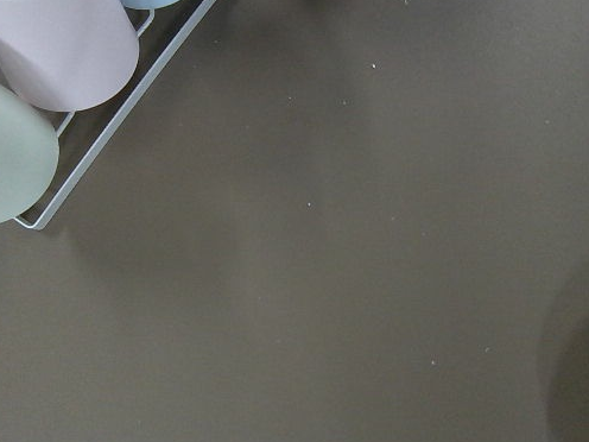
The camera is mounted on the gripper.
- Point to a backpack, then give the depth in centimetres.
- I don't see any backpack in this image.
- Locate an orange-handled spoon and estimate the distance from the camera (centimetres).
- The camera can't see the orange-handled spoon from here.
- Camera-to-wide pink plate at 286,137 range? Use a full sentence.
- I can't tell, because I don't see any wide pink plate.
